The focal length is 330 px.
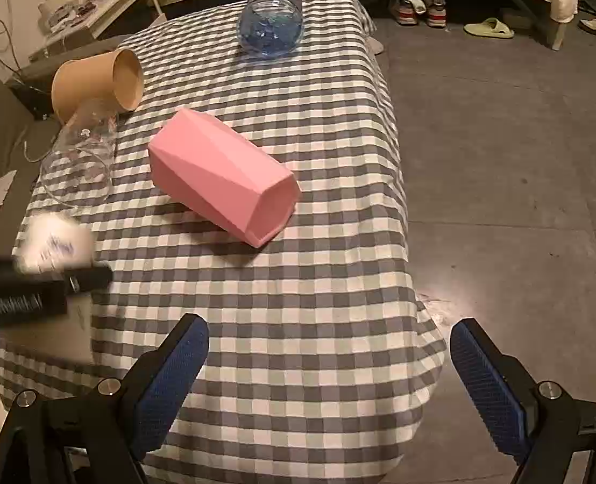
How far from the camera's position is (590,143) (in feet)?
2.511

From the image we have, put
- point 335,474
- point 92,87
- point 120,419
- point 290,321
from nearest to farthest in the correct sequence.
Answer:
point 120,419, point 335,474, point 290,321, point 92,87

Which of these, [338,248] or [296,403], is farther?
[338,248]

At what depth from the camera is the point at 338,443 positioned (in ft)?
0.524

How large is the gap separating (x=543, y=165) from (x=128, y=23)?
159.4 centimetres

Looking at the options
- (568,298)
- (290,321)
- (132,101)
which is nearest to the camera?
(290,321)

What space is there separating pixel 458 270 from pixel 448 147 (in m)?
0.376

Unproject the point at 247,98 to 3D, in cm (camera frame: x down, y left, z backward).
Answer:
(-13.7, 5.0, -29.4)

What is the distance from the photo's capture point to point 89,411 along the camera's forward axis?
6.3 cm

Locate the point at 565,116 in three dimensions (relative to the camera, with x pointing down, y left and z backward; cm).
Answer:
(-44.2, -94.3, -83.0)

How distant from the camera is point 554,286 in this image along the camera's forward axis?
0.621 m

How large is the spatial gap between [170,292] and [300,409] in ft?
0.386

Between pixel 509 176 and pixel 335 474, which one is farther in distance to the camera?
pixel 509 176

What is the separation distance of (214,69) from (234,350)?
11.84 inches

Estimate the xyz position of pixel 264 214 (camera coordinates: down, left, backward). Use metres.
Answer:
(-0.016, 0.019, -0.193)

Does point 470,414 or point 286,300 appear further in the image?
point 470,414

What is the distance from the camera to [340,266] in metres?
0.207

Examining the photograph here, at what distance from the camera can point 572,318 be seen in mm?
578

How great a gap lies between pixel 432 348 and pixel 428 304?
1.747ft

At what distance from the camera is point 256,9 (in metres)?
0.277

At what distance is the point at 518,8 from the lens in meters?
1.109

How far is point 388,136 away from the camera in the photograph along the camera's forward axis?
0.262 metres

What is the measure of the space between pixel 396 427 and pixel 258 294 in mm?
116
